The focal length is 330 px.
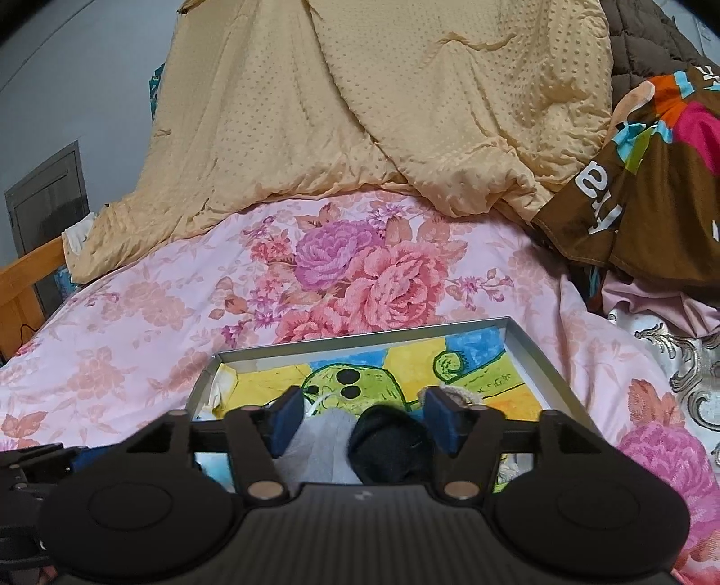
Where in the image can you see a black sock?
[392, 445]

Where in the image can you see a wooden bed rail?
(27,279)

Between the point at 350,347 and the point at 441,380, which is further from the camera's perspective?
the point at 350,347

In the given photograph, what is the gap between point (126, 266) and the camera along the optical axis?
46.3cm

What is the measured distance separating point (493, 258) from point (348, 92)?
0.457 metres

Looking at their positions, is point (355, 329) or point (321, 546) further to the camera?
point (355, 329)

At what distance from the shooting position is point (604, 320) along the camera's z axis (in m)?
0.303

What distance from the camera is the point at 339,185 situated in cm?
53.0

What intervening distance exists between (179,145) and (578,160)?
0.900 meters

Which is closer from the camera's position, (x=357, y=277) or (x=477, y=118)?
(x=357, y=277)

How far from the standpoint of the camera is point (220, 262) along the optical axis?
0.481 metres

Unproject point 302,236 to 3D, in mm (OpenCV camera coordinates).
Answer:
(-95, -117, 500)

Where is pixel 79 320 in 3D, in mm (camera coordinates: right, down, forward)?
(-369, 10, 316)

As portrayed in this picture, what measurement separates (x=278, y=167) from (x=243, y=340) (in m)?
0.336

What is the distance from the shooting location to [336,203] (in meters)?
0.531

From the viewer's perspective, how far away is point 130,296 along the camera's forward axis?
1.298 feet

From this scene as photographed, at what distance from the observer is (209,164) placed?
0.620 metres

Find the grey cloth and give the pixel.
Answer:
(319, 445)

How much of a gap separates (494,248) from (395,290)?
0.164 meters

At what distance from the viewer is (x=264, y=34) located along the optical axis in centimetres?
57.1
